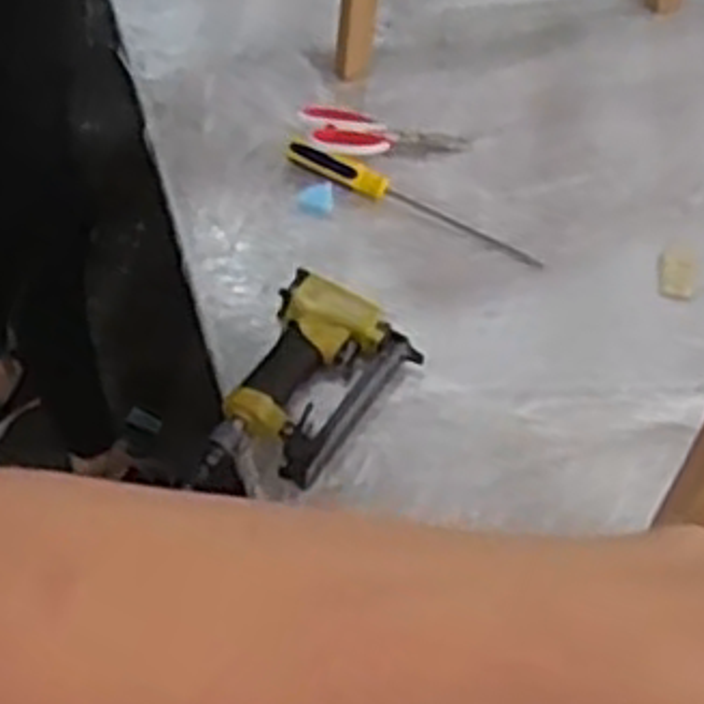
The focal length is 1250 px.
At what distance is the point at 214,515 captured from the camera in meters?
0.297

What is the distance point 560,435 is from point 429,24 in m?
0.617

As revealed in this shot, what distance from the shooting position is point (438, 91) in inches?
55.97

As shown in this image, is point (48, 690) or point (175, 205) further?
point (175, 205)

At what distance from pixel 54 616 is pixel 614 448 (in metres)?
0.863

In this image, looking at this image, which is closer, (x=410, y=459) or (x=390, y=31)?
(x=410, y=459)

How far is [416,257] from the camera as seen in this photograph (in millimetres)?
1237

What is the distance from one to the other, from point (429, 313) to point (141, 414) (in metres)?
0.779

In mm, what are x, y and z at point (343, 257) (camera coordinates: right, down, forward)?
(-9, -92, 1227)

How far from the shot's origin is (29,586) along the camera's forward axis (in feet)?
0.936

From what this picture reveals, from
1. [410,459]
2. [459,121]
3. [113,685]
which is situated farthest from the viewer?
[459,121]

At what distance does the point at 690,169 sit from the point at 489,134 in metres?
0.214

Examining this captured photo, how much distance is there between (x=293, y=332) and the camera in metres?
1.133

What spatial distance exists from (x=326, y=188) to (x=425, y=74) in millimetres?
243

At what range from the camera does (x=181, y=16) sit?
1472 millimetres

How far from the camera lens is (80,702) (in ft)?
0.965

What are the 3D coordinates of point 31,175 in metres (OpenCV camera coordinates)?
(-0.382, -0.210, 1.481)

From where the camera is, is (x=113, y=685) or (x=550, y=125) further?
(x=550, y=125)

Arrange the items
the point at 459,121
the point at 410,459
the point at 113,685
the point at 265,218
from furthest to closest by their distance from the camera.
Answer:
the point at 459,121
the point at 265,218
the point at 410,459
the point at 113,685

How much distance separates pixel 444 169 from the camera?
1.329 m

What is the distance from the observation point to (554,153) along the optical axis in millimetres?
1366

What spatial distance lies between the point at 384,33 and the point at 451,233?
1.136ft

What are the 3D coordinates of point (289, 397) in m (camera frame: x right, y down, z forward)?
(-0.055, 0.040, 1.088)
